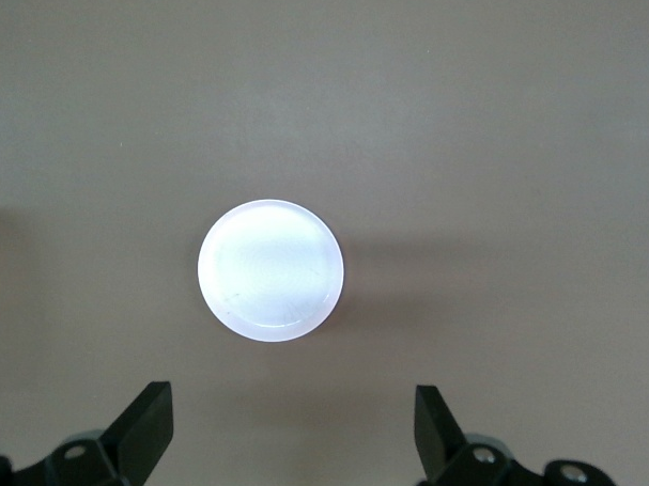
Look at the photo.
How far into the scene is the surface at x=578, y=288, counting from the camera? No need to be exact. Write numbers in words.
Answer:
Fifty-four centimetres.
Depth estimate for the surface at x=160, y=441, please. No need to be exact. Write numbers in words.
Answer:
Fourteen centimetres.
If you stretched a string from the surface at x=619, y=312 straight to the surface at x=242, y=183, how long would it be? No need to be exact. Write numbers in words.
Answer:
Fifty-two centimetres.
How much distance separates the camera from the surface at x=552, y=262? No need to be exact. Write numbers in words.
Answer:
Fifty-three centimetres.
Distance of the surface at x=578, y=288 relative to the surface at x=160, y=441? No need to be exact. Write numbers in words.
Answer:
Fifty-six centimetres.
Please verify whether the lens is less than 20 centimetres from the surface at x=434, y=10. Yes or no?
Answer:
No.
